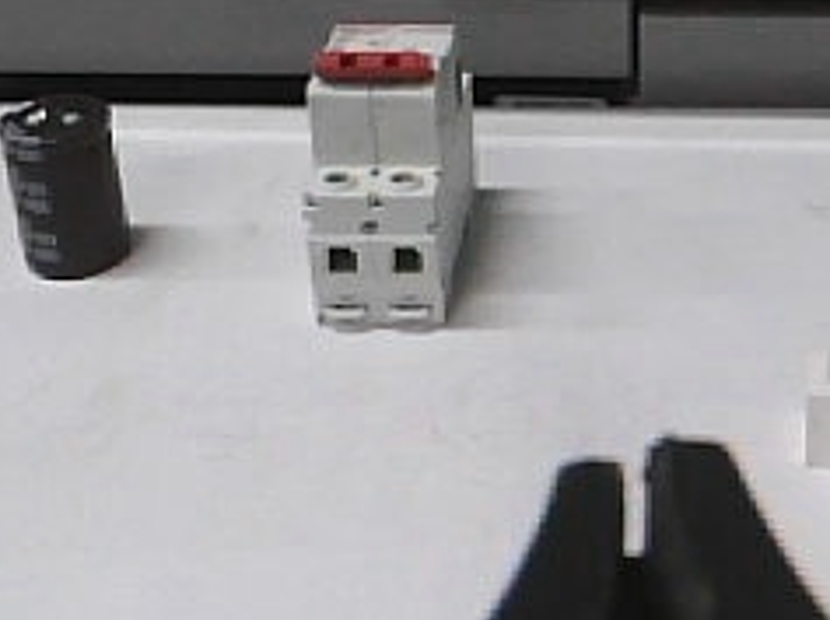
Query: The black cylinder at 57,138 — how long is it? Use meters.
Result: 0.051 meters
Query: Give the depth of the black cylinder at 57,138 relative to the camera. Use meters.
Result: 0.478 meters
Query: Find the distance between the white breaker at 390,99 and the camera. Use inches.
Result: 18.2 inches
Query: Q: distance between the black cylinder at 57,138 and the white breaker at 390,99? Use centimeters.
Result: 9.6 centimeters
